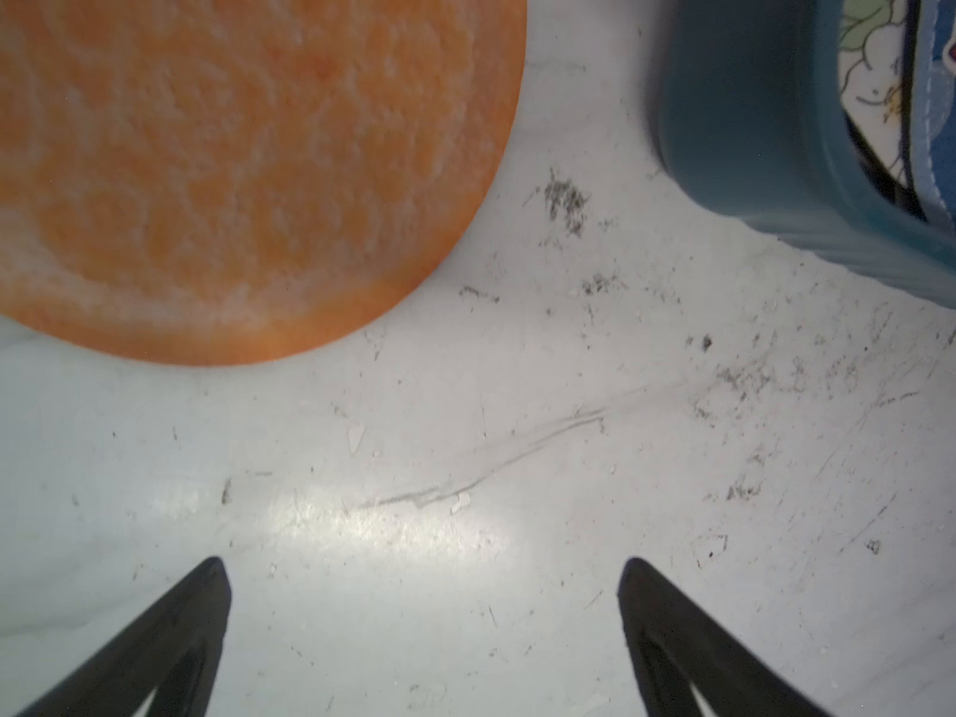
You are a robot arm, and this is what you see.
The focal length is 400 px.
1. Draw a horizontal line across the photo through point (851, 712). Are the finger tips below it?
No.
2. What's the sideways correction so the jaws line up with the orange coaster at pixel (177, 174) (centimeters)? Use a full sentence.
To line the gripper up with the orange coaster at pixel (177, 174), it needs to move 7.8 cm left.
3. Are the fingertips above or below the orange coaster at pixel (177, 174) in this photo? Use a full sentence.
In the photo, the fingertips are below the orange coaster at pixel (177, 174).
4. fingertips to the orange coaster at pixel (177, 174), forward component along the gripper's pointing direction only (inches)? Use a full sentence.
Along where the gripper points, the separation between its tips and the orange coaster at pixel (177, 174) is 2.8 in.
